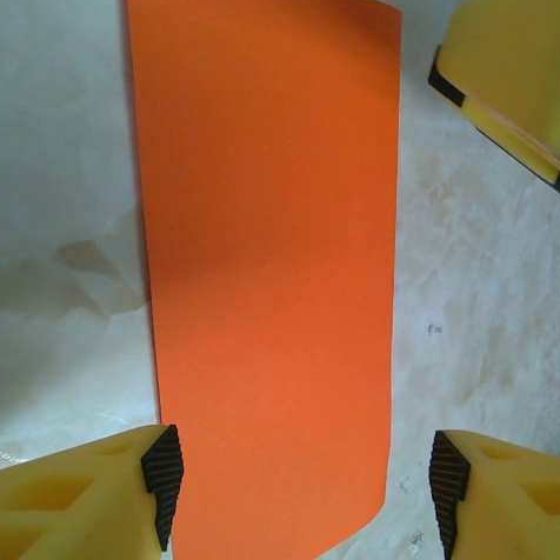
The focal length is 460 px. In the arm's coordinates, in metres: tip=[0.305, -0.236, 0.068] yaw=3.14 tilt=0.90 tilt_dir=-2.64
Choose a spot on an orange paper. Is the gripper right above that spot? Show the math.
Orange paper: pixel (267, 94)
Spot straight below the gripper: (165, 395)
Gap right in the image ≈ 0.035 m
Gap up in the image ≈ 0.091 m
Image right, in the arm's axes = (cos(yaw), sin(yaw)) = (cos(3.14), sin(3.14)) = (-1.000, 0.002)
Image up, in the arm's axes = (-sin(yaw), cos(yaw)) = (-0.002, -1.000)
Move = gap right × image right + gap up × image up = 0.035 × (-1.000, 0.002) + 0.091 × (-0.002, -1.000) = (-0.035, -0.091) m
New position = tip + move = (0.305, -0.236) + (-0.035, -0.091) = (0.270, -0.327) m
Distance to move = √((-0.035)² + (-0.091)²) = 0.097 m
Lined up (within 0.02 m)? 0.097 ≥ 0.02, so no
